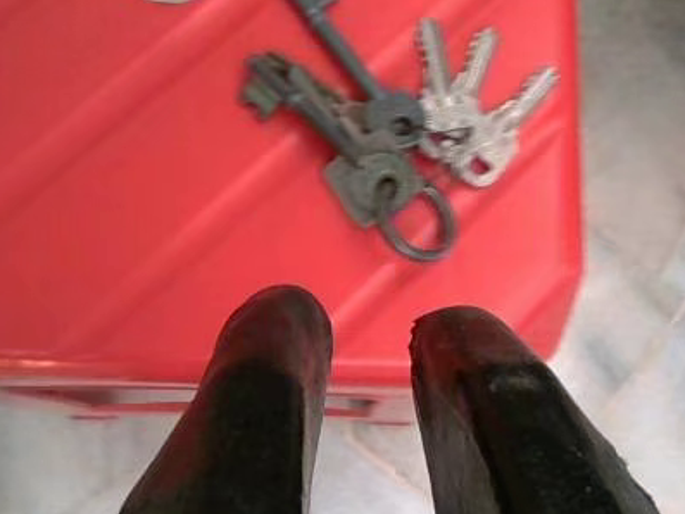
1. Depth estimate for point (468, 351), please. Tell me briefly.
Seen from the camera, point (468, 351) lies at a depth of 7.9 centimetres.
2. Please report the distance between the lens and point (335, 147). Tell me briefly.
Seen from the camera, point (335, 147) lies at a depth of 21.7 centimetres.
3. Say how much deeper point (684, 273) sits than point (0, 275). Tell me briefly.
The distance from the camera to point (684, 273) exceeds that to point (0, 275) by 48.6 centimetres.
4. Is point (0, 211) less than 34 centimetres out from the lens?
Yes
5. Where along the depth axis is point (654, 321), counting from the camera? Tell me briefly.
Looking through the camera, point (654, 321) is about 68.3 centimetres away.
6. Depth to point (672, 266), please. Tell me briefly.
From the lens, point (672, 266) is about 69.4 centimetres away.
